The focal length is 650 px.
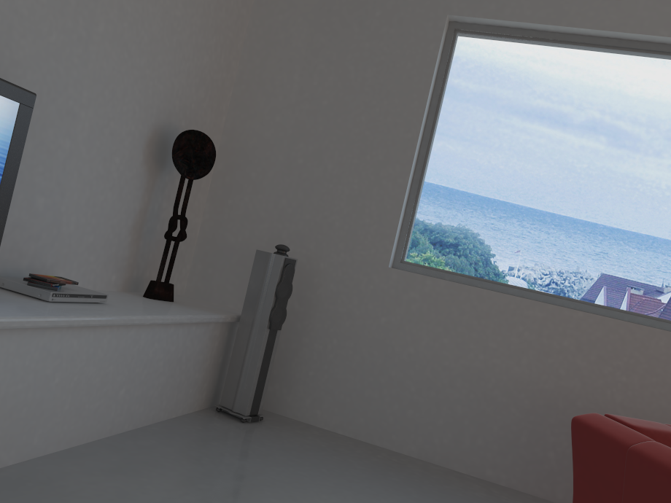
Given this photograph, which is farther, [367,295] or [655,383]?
[367,295]

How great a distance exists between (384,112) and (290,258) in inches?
49.1

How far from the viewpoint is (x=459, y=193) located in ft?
14.8

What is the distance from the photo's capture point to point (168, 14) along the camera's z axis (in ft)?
13.2

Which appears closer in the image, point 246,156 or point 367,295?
point 367,295

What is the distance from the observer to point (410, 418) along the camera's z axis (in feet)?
14.2

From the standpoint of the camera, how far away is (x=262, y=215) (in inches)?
188

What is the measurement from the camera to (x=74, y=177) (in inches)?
140

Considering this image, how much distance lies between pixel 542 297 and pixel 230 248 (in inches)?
88.5

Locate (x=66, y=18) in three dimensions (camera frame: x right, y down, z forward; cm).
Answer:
(-136, -117, 327)

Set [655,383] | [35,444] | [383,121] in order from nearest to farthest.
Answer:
[35,444], [655,383], [383,121]

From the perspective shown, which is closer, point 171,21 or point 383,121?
point 171,21

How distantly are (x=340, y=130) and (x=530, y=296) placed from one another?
1.76m

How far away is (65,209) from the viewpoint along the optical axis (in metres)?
3.54

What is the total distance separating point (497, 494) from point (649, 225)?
6.37ft

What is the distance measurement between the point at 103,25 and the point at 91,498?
243cm

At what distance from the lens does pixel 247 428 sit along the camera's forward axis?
407 centimetres

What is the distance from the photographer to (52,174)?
11.2ft

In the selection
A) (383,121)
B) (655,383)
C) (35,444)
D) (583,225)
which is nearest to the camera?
(35,444)

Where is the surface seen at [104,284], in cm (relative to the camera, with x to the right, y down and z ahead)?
(-143, 21, 399)

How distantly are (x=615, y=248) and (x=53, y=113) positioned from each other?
343cm

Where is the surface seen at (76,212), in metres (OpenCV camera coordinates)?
(-1.45, -0.22, 3.63)

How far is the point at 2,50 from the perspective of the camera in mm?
2955
